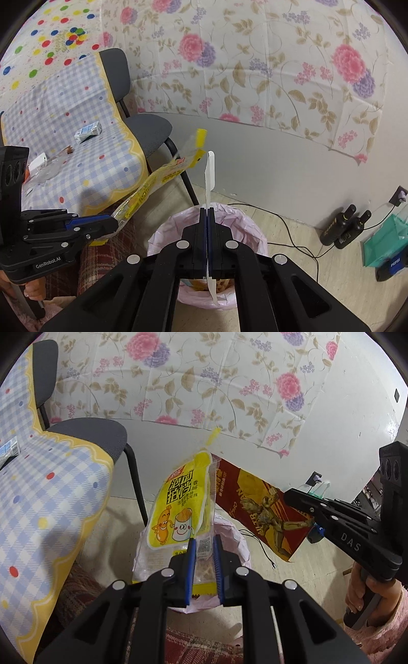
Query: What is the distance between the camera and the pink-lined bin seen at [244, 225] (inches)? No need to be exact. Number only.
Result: 15
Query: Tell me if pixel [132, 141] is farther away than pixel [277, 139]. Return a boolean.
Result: false
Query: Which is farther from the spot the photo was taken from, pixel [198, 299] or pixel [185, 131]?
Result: pixel [185, 131]
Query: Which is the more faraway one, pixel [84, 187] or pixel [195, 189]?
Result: pixel [195, 189]
